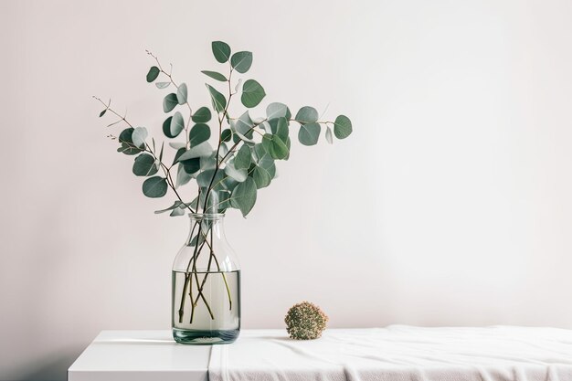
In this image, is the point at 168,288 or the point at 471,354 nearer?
the point at 471,354

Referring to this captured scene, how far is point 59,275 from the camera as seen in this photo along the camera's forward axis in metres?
1.58

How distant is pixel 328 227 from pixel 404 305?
0.28 m

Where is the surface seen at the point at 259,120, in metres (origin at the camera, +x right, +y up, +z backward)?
(-0.05, 0.15, -1.35)

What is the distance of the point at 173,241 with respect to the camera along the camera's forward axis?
160 centimetres

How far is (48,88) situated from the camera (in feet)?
5.24

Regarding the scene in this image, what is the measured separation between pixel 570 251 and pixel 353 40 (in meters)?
0.81

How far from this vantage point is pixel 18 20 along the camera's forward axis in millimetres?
1596

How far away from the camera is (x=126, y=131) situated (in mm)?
1432

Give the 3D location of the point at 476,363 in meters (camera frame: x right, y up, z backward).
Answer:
(0.34, -0.30, -1.13)

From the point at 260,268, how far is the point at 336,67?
556 mm

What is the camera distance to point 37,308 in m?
1.57

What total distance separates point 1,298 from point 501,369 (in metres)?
1.15

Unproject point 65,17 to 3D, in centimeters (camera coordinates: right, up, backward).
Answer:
(-55, 43, -161)

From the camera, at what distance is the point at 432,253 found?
1.68 metres

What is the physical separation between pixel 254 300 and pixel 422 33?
2.71 ft

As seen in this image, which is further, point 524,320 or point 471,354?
point 524,320

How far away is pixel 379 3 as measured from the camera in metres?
1.70

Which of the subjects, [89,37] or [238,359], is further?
[89,37]

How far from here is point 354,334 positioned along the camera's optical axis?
1467 millimetres

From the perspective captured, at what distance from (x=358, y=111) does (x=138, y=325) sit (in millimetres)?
776
